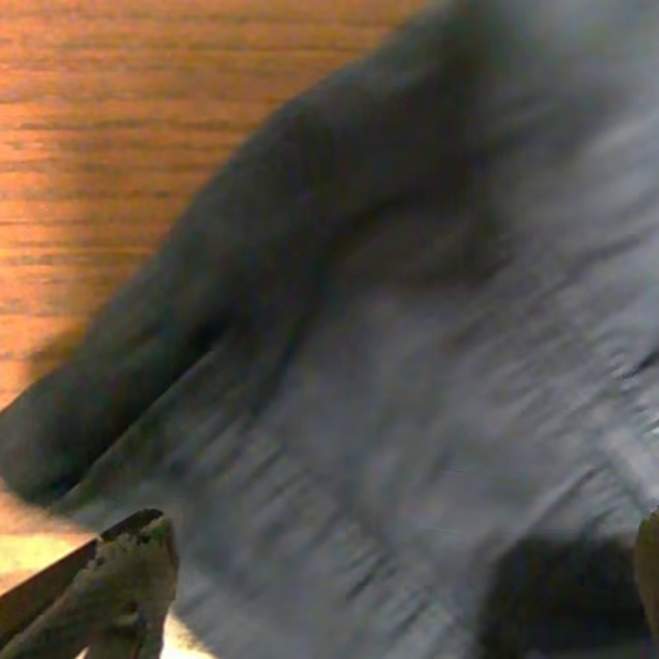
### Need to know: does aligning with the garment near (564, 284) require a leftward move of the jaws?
no

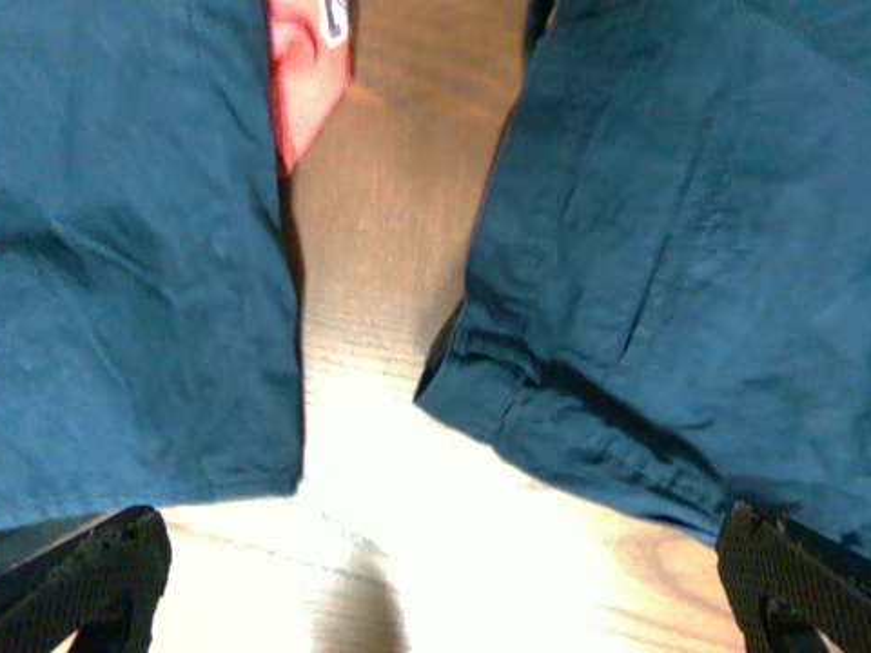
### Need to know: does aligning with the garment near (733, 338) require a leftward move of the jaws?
no

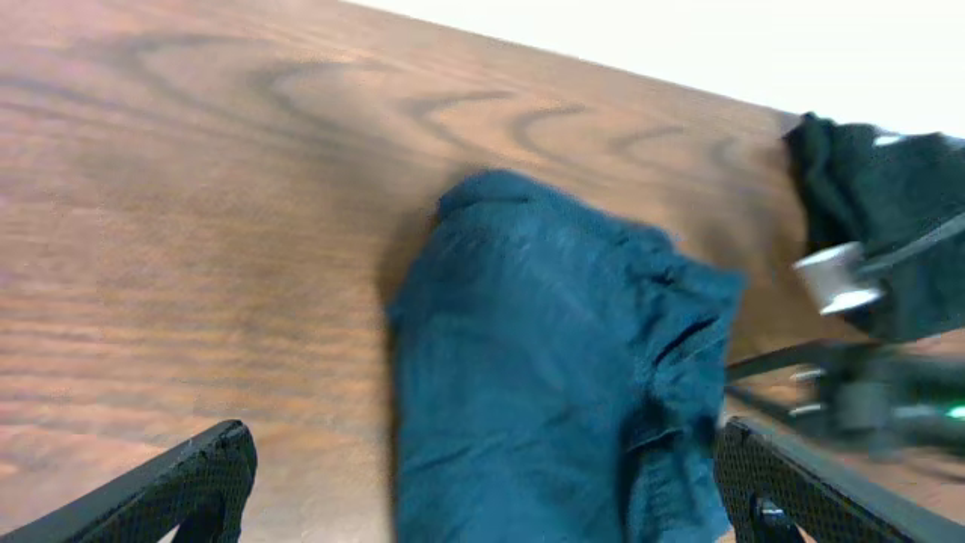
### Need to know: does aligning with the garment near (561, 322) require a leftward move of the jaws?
no

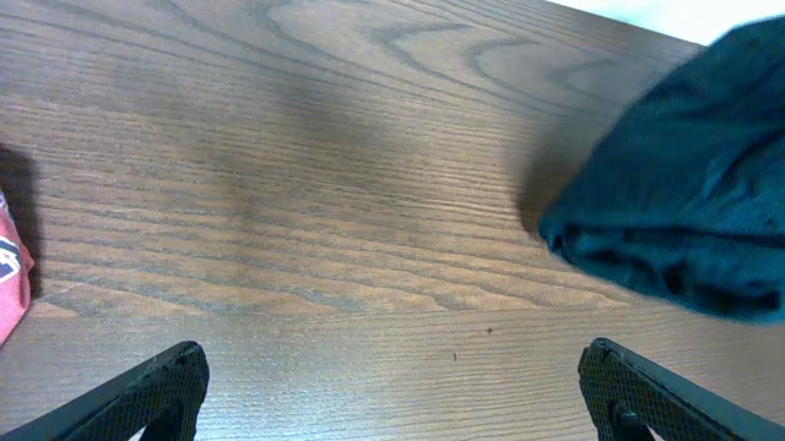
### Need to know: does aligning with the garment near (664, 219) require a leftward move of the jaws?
no

